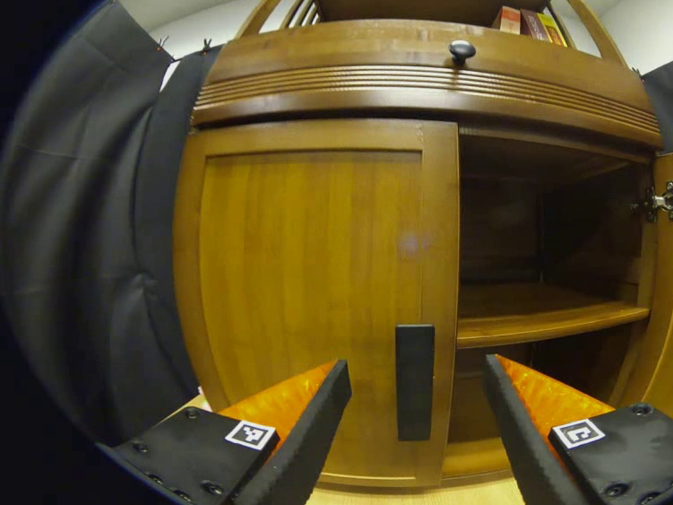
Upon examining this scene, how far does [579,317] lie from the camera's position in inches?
9.48

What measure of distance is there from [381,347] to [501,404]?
0.533 feet

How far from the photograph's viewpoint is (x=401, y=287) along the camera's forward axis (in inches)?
9.82

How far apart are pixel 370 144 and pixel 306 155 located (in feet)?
0.20

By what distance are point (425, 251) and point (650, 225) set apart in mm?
315

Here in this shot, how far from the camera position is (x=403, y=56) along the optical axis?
0.22 meters

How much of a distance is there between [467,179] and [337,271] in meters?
0.43

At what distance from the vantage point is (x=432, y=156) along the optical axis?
0.760 feet

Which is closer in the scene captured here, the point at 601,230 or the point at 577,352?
the point at 601,230

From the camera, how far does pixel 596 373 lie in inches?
11.72

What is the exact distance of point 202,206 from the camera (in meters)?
0.27

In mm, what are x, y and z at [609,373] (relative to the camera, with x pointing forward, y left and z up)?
(260, -409, -244)

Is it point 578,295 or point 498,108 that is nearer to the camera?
point 498,108

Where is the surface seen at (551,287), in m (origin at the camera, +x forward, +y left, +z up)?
(0.436, -0.407, -0.088)

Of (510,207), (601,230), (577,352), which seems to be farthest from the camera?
(510,207)

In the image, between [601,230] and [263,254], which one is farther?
[601,230]

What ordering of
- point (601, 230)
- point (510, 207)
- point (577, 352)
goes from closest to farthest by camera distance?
point (601, 230), point (577, 352), point (510, 207)

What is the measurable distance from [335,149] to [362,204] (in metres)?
0.06

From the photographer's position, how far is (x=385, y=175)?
0.792 feet

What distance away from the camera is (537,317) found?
0.28 metres

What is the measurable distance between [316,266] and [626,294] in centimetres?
41.8

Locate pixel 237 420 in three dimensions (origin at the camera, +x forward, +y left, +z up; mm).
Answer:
(91, 45, -74)

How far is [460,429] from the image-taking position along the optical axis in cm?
41.8
